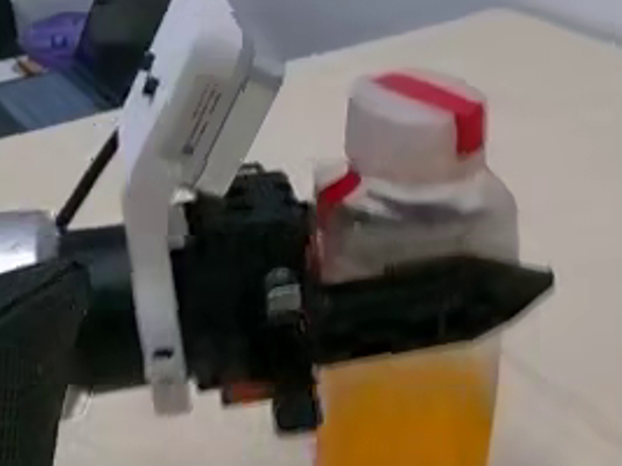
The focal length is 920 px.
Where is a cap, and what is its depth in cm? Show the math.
Position in the image: (411, 122)
Edge pixels: (348, 128), (485, 128)
Apparent span = 485 − 348 = 137 px
Physical span ≈ 3.8 cm
Depth = focal length × physical span / apparent span = 920 × 3.8 / 137 = 25.5 cm
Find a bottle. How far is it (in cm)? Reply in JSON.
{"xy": [408, 455], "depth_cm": 30.1}
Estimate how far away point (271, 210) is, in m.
0.25
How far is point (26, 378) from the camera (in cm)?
8.2
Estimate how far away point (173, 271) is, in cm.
24.6
